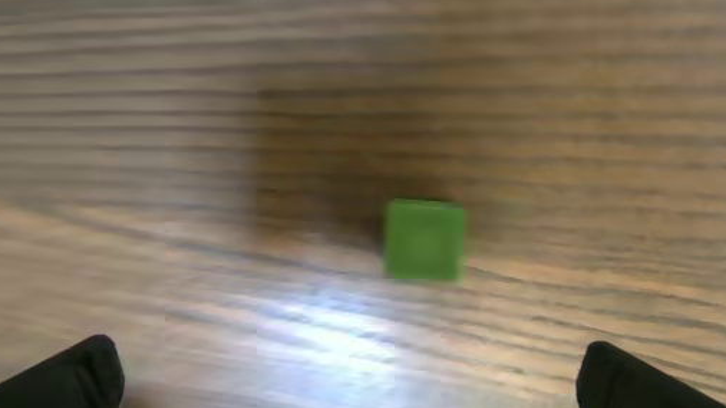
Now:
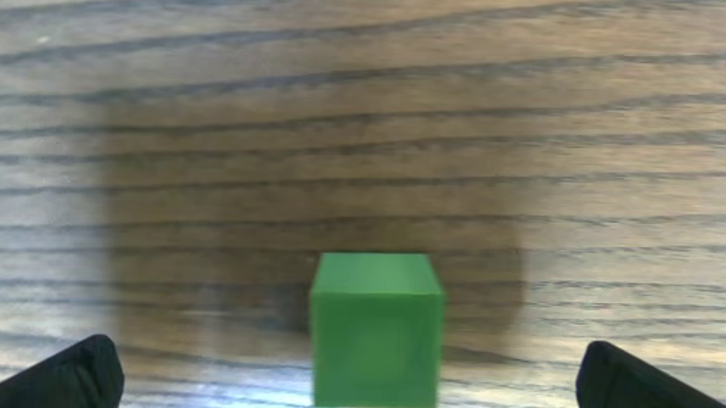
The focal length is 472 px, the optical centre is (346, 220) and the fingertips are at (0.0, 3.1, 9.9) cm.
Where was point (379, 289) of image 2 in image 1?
[426, 208]
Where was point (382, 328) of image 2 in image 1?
[428, 229]
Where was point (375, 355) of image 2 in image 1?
[422, 246]
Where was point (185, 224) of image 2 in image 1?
[306, 174]
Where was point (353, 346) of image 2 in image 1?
[410, 240]
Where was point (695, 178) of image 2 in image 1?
[627, 165]
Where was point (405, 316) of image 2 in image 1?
[441, 223]
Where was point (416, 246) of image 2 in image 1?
[447, 197]
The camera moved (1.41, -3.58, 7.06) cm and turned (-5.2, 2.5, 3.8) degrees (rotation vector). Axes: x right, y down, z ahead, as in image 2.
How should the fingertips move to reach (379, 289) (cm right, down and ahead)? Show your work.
Match in image 1: (426, 208)
Lens distortion: small
Without the rotation = (426, 208) rotated by (5.2, -2.5, -3.8) degrees = (403, 161)
Parallax in y = 161 − 289 = -128 px
Pixels from centre = 161 − 220 = -59 px
Depth = (focal length × move down − pixels from centre × move ahead) ÷ parallax = (472 × (-3.58) − (-59) × 7.06) ÷ (-128) = (-1689.76 − (-416.54)) ÷ (-128) = -1273.22 ÷ (-128) = 9.9 cm
Right of the camera = (x − centre x) × depth ÷ focal length = (379 − 346) × 9.9 ÷ 472 = 0.7 cm
Down from the camera = (y − centre y) × depth ÷ focal length = (289 − 220) × 9.9 ÷ 472 = 1.4 cm
From the fingertips = (right, down, depth) − fingertips = (0.7, 1.4, 9.9) − (0.0, 3.1, 9.9) = (0.7, -1.7, 0.0) cm
Would closing now pinch that exact spot? maybe
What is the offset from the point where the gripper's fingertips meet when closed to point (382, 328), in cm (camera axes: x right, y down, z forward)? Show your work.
Match in image 1: (428, 229)
Lens distortion: small
Without the rotation = (428, 229) rotated by (5.2, -2.5, -3.8) degrees = (406, 181)
Parallax in y = 181 − 328 = -147 px
Pixels from centre = 181 − 220 = -39 px
Depth = (focal length × move down − pixels from centre × move ahead) ÷ parallax = (472 × (-3.58) − (-39) × 7.06) ÷ (-147) = (-1689.76 − (-275.34)) ÷ (-147) = -1414.42 ÷ (-147) = 9.6 cm
Right of the camera = (x − centre x) × depth ÷ focal length = (382 − 346) × 9.6 ÷ 472 = 0.7 cm
Down from the camera = (y − centre y) × depth ÷ focal length = (328 − 220) × 9.6 ÷ 472 = 2.2 cm
From the fingertips = (right, down, depth) − fingertips = (0.7, 2.2, 9.6) − (0.0, 3.1, 9.9) = (0.7, -0.9, -0.3) cm
Would closing now pinch that exact spot? yes
